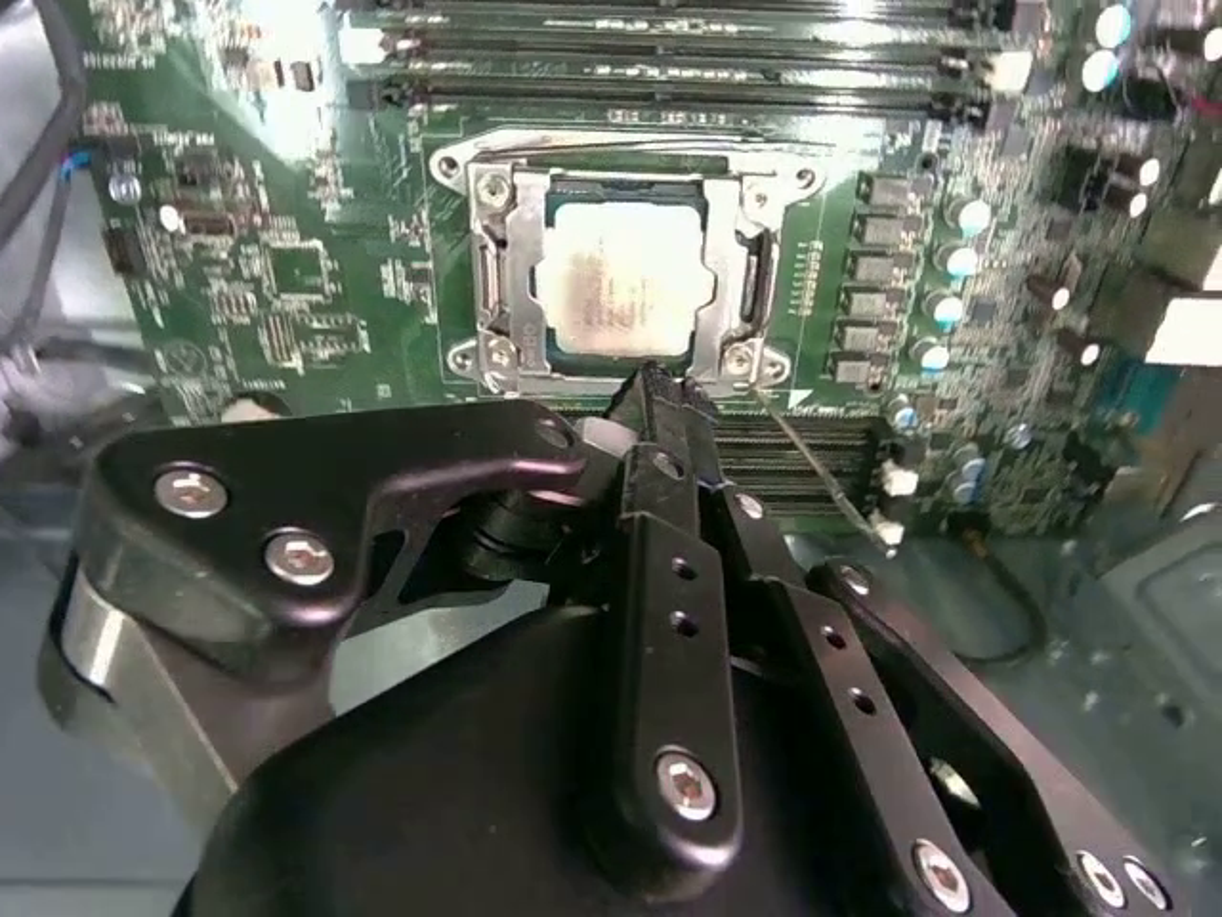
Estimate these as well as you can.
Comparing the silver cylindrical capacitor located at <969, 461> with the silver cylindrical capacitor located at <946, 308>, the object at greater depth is the silver cylindrical capacitor located at <969, 461>.
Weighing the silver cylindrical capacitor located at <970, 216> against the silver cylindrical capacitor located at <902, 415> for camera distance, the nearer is the silver cylindrical capacitor located at <970, 216>.
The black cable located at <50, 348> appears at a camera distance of 9.5 inches.
